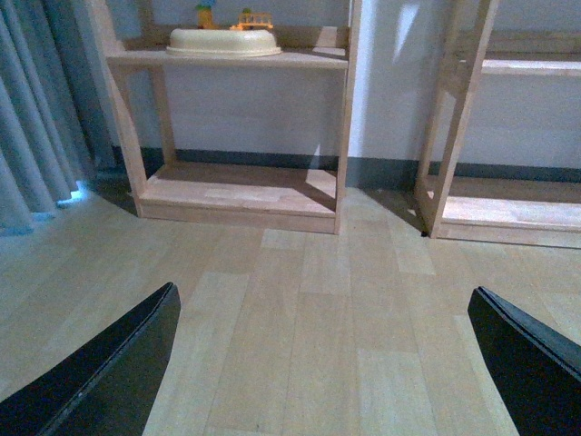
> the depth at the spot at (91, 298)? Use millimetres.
Somewhere near 804 millimetres.
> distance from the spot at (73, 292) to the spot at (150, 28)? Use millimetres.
Approximately 799 millimetres.
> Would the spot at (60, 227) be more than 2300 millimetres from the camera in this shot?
No
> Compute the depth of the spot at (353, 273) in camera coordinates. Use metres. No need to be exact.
It's 0.91 metres away.
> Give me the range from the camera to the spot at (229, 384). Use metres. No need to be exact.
0.64 metres or so.
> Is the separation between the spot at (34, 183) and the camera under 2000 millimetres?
Yes
